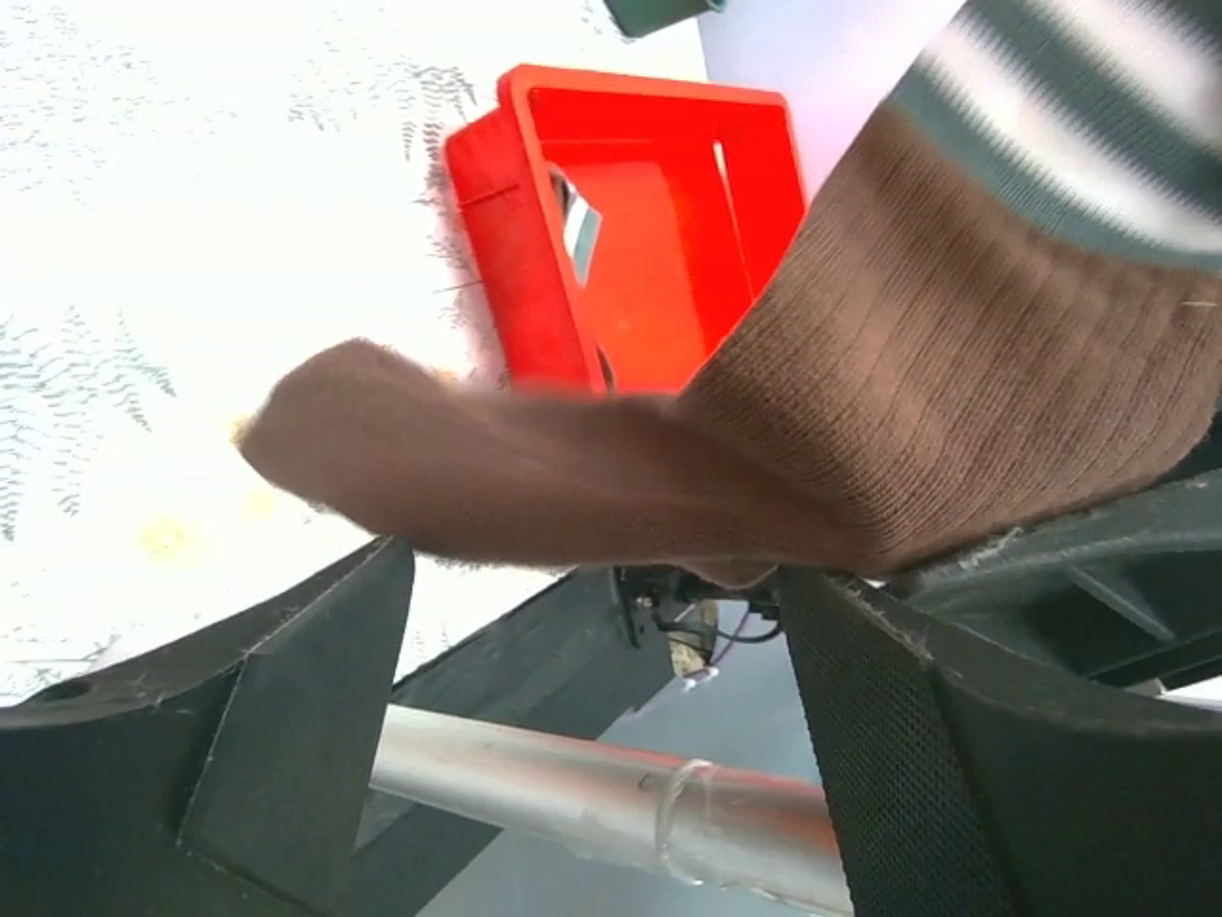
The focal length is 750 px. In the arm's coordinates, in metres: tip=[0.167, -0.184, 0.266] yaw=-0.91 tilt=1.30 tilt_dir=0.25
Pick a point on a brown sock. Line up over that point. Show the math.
Brown sock: at (944, 377)
Going straight down, the gripper lands at: (589, 556)
Error right in the picture ≈ 0.001 m
Error up in the picture ≈ 0.024 m
Picture right, in the arm's axes = (cos(yaw), sin(yaw)) = (cos(-0.91), sin(-0.91)) = (0.614, -0.790)
Picture up, in the arm's axes = (-sin(yaw), cos(yaw)) = (0.790, 0.614)
Move = error right * picture right + error up * picture up = 0.001 * (0.614, -0.790) + 0.024 * (0.790, 0.614) = (0.020, 0.014) m
Goal = tip + move = (0.167, -0.184) + (0.020, 0.014) = (0.187, -0.170) m
Distance to move = sqrt(0.020^2 + 0.014^2) = 0.024 m
Lined up to begin with (within 0.02 m)? 0.024 >= 0.02, so no
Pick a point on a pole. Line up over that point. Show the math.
Pole: at (697, 822)
Going straight down, the gripper lands at: (589, 556)
Error right in the picture ≈ 0.008 m
Error up in the picture ≈ -0.049 m
Picture right, in the arm's axes = (cos(yaw), sin(yaw)) = (cos(-0.91), sin(-0.91)) = (0.614, -0.790)
Picture up, in the arm's axes = (-sin(yaw), cos(yaw)) = (0.790, 0.614)
Move = error right * picture right + error up * picture up = 0.008 * (0.614, -0.790) + (-0.049) * (0.790, 0.614) = (-0.034, -0.036) m
Goal = tip + move = (0.167, -0.184) + (-0.034, -0.036) = (0.133, -0.220) m
Distance to move = sqrt((-0.034)^2 + (-0.036)^2) = 0.050 m
Lined up to begin with (within 0.02 m)? 0.050 >= 0.02, so no
